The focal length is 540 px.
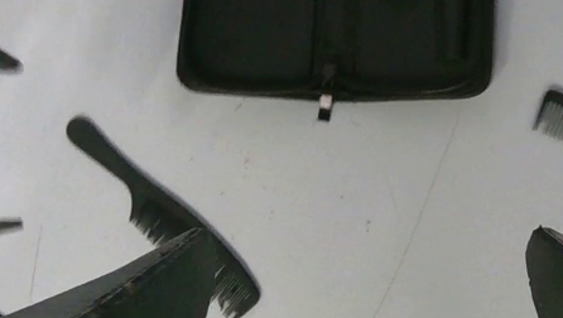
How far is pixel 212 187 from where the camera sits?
1.310 feet

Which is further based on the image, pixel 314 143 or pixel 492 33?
pixel 314 143

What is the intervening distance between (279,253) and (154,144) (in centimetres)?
12.7

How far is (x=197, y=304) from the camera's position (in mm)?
141

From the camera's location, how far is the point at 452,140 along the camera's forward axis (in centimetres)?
34.2

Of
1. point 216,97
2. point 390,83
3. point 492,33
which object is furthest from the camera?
point 216,97

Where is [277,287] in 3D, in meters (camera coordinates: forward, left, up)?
(0.371, 0.002, -0.087)

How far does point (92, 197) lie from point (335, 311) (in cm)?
20.5

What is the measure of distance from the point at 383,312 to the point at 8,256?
295 mm

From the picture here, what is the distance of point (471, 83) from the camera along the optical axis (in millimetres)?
325

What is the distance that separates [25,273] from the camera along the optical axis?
0.445 metres

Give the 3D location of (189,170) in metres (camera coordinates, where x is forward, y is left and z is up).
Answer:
(0.408, 0.064, -0.009)

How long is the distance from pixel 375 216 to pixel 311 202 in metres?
0.046

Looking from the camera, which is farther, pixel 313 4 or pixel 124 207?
pixel 124 207

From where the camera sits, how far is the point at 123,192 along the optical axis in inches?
16.73

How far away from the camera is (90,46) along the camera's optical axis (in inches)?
17.97

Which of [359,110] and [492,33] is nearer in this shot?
[492,33]

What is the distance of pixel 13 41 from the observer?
1.589 ft

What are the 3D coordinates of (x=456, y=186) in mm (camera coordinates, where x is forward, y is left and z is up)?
(337, -112, -17)

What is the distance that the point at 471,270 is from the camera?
12.83 inches

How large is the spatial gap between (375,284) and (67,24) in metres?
0.320

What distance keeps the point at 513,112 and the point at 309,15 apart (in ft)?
0.500

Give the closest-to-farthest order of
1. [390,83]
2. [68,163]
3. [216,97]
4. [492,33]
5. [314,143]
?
[492,33] → [390,83] → [314,143] → [216,97] → [68,163]
